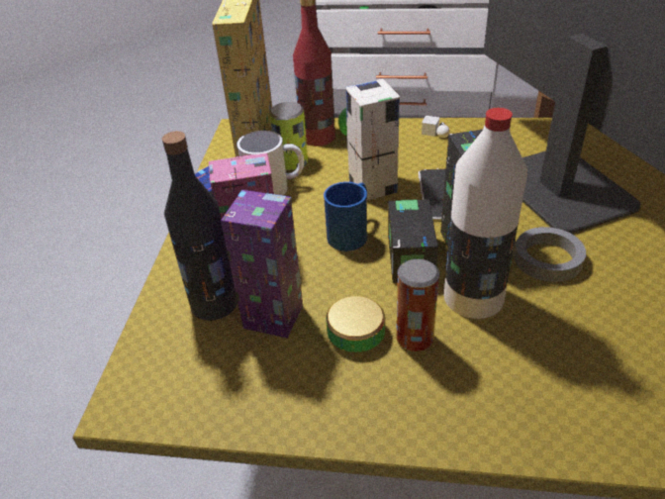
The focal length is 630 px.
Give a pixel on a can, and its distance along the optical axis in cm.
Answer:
(355, 324), 89.1 cm

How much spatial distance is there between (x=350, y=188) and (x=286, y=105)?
10.23 inches

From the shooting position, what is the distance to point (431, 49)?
2.24 metres

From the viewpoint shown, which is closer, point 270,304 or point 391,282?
point 270,304

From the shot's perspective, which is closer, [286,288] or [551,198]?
[286,288]

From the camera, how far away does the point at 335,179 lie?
1224mm

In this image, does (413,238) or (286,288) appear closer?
(286,288)

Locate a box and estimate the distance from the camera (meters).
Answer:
(264,261), 0.830 meters

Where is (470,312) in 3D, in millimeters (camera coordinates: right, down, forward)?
(201, 92, 930)

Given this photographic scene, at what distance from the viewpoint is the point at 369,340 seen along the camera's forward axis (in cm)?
88.0

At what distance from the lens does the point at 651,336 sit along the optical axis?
898 mm

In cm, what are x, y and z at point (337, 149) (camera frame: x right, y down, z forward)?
(1.1, -20.6, 130.5)

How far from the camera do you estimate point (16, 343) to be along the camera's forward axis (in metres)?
1.93

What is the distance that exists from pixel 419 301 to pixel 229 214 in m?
0.27

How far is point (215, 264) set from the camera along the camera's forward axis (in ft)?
2.93

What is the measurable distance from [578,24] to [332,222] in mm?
490

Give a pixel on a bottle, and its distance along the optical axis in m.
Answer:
(485, 219), 0.816 m

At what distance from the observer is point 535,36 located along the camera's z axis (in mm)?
1103

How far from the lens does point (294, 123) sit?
3.890 ft

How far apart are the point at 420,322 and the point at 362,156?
0.37 meters
